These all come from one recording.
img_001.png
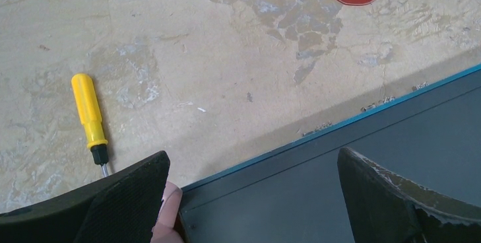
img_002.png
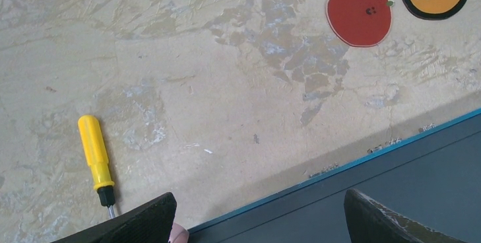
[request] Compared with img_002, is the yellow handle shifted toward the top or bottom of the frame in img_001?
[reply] top
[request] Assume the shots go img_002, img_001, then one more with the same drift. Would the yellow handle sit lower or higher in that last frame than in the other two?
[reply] higher
